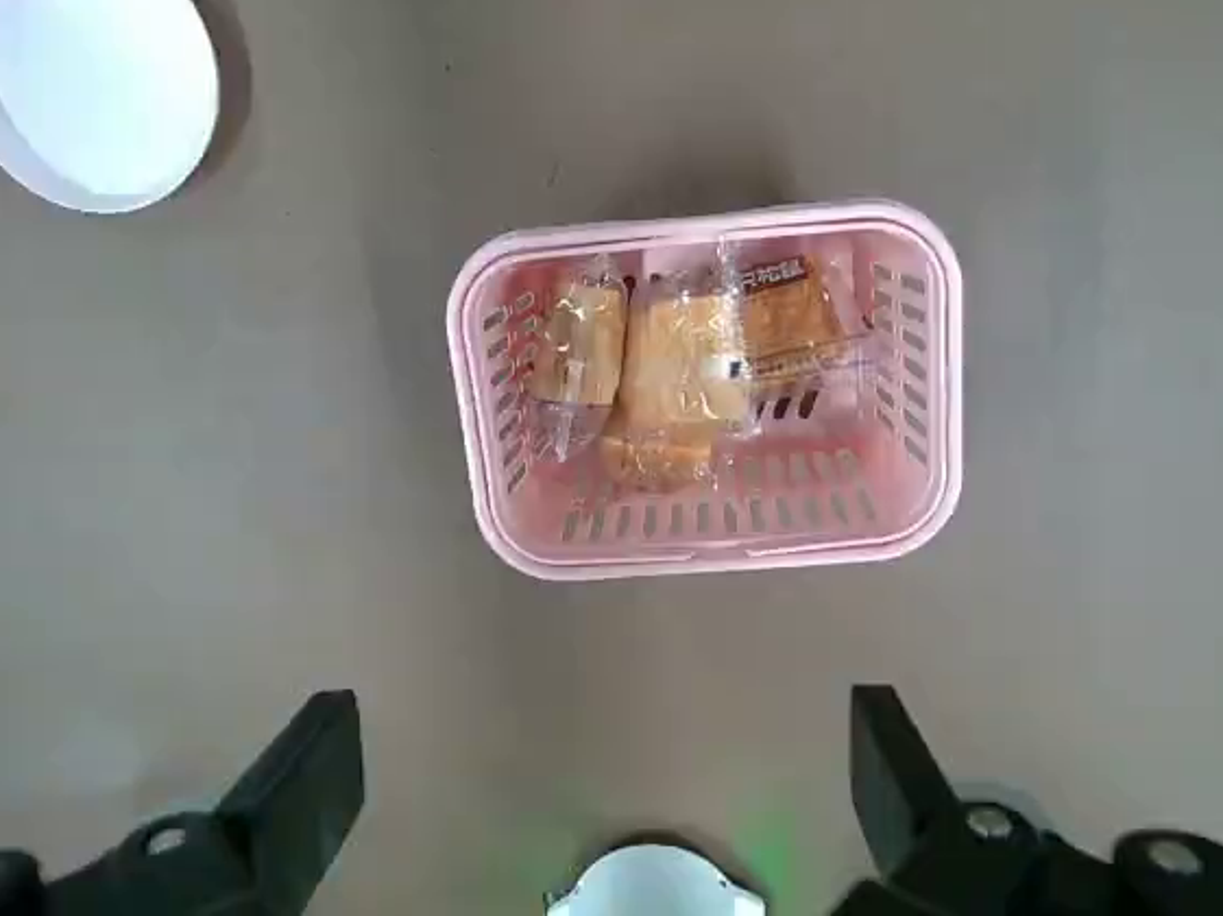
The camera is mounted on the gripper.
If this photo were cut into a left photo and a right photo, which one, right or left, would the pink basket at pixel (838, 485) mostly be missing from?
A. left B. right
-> A
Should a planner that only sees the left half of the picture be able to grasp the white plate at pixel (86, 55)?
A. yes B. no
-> A
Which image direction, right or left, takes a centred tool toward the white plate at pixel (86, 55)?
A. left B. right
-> A
